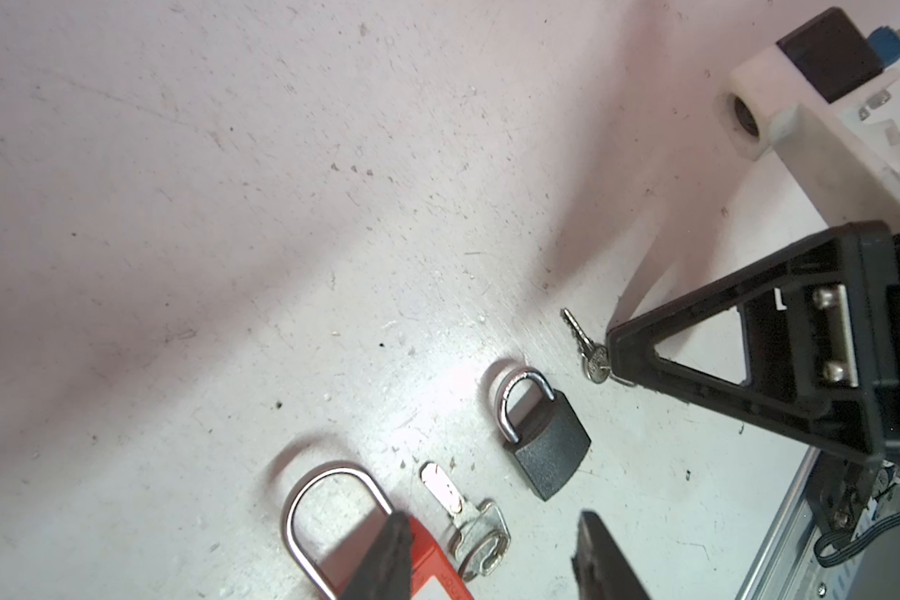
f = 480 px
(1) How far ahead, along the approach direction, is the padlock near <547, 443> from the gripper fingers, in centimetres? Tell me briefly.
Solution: About 8.1 cm.
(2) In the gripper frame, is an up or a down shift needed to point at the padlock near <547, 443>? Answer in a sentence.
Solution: Move down.
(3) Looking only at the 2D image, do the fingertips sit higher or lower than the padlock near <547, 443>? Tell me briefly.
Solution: In the 2D image, the fingertips appear lower than the padlock near <547, 443>.
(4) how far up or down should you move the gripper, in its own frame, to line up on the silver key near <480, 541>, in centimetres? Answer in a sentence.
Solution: Shift 7.7 cm down.
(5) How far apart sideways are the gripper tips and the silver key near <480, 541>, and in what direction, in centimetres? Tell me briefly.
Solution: Just about 0.3 cm left.
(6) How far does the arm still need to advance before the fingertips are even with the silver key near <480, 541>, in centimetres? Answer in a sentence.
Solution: The silver key near <480, 541> is 5.7 cm ahead.
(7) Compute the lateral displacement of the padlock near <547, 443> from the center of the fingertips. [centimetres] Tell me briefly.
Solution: Roughly 2.4 cm right.
